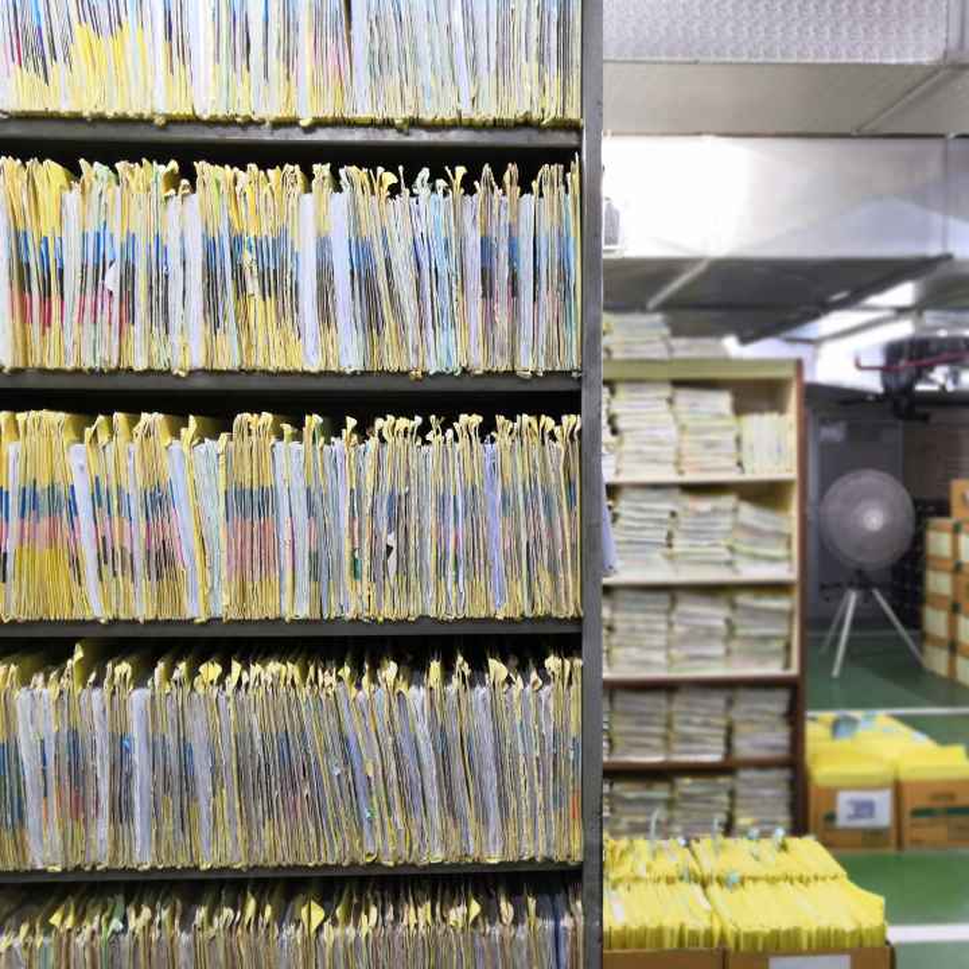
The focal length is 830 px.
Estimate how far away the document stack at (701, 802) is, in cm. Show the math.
Edge pixels: (670, 806), (731, 806)
Actual span ≈ 27.5 cm
Apparent span = 731 - 670 = 61 px
Depth = focal length × actual span / apparent span = 830 × 27.5 / 61 = 374.2 cm
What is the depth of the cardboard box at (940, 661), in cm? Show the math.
Edge pixels: (925, 638), (952, 679)
Actual span ≈ 40.8 cm
Apparent span = √((952 - 925)² + (679 - 638)²) = 49 px
Depth = focal length × actual span / apparent span = 830 × 40.8 / 49 = 691.1 cm
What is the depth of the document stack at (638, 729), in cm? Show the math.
Edge pixels: (638, 691), (638, 761)
Actual span ≈ 31.8 cm
Apparent span = 761 - 691 = 70 px
Depth = focal length × actual span / apparent span = 830 × 31.8 / 70 = 377.1 cm
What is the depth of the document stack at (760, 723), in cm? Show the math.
Edge pixels: (760, 688), (760, 759)
Actual span ≈ 32.1 cm
Apparent span = 759 - 688 = 71 px
Depth = focal length × actual span / apparent span = 830 × 32.1 / 71 = 375.3 cm
